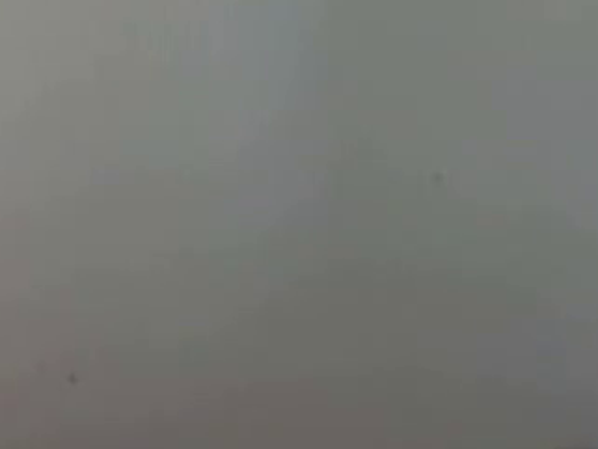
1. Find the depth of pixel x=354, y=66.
Maybe 12.3 cm.
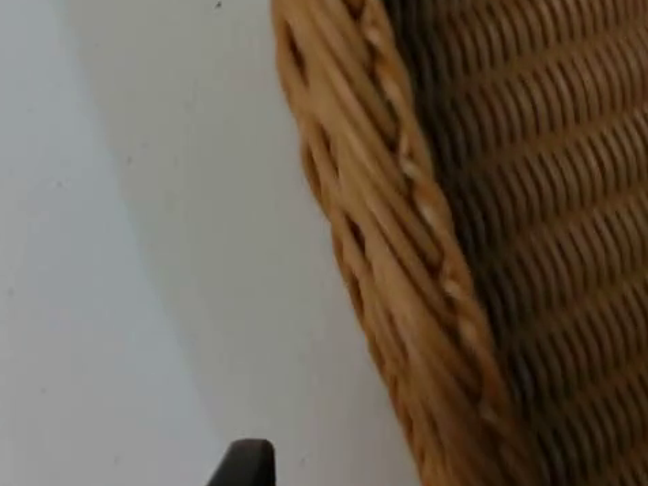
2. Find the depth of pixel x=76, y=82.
Maybe 20.7 cm.
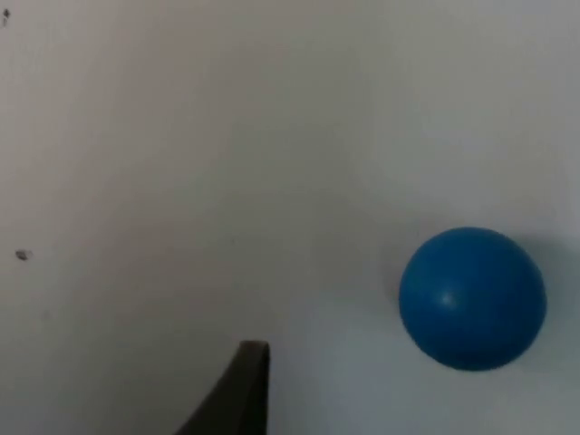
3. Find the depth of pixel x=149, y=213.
Maybe 19.2 cm.
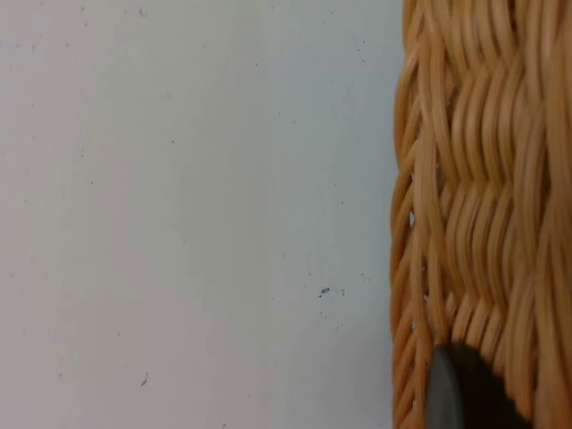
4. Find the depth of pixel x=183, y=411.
Maybe 24.3 cm.
